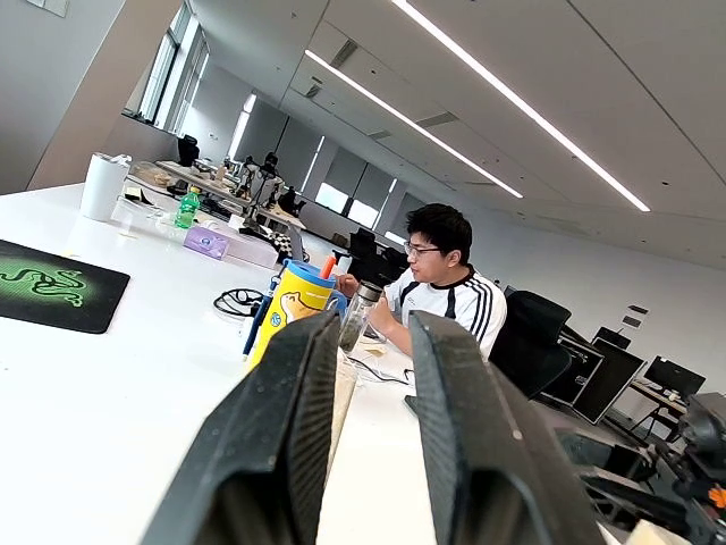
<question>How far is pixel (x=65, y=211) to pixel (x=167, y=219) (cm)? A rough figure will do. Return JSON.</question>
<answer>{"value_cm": 35}</answer>
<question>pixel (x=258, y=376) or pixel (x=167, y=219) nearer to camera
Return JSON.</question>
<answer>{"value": "pixel (x=258, y=376)"}</answer>
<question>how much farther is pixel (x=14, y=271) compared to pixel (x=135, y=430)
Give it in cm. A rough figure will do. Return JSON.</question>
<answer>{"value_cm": 16}</answer>
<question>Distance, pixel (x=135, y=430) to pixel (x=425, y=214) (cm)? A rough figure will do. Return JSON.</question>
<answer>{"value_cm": 95}</answer>
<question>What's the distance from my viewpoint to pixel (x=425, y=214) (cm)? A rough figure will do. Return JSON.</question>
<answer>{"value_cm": 111}</answer>
